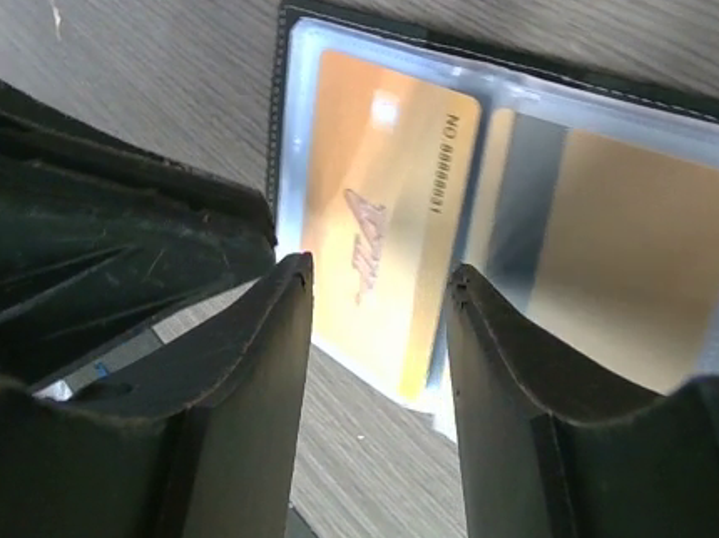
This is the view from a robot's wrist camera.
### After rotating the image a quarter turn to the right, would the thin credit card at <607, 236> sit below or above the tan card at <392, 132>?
Below.

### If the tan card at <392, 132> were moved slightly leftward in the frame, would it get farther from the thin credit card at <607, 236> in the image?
Yes.

